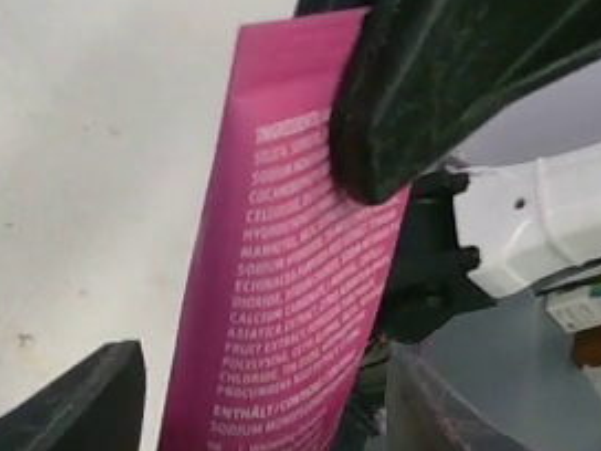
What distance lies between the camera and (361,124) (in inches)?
3.71

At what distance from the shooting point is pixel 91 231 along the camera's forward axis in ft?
1.603

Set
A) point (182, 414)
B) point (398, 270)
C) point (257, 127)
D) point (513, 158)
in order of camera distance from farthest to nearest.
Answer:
point (513, 158)
point (398, 270)
point (182, 414)
point (257, 127)

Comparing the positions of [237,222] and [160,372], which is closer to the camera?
[237,222]

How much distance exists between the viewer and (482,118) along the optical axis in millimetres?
109

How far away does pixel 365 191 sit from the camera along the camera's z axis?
99 millimetres

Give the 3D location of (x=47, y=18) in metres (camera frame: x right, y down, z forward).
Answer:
(-0.149, -0.121, 0.516)

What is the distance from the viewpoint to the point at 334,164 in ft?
0.322

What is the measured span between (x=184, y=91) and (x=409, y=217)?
185mm

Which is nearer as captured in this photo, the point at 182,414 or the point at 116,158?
the point at 182,414

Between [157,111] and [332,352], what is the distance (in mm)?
465

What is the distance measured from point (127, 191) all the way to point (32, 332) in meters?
0.113

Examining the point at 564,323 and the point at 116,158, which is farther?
the point at 564,323

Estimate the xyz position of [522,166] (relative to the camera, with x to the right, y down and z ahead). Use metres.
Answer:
(0.120, -0.031, 0.474)

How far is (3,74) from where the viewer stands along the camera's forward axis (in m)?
0.479

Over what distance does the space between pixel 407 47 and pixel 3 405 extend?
0.372 m

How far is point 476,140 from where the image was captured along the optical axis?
0.839m

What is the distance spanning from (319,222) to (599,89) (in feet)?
2.371

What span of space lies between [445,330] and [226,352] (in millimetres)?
636

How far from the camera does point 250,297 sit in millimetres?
99

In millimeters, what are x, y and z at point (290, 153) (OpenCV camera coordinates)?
(-1, -8, 93)

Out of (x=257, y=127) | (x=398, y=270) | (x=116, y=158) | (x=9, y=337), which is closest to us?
(x=257, y=127)

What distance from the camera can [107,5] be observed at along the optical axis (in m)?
0.555
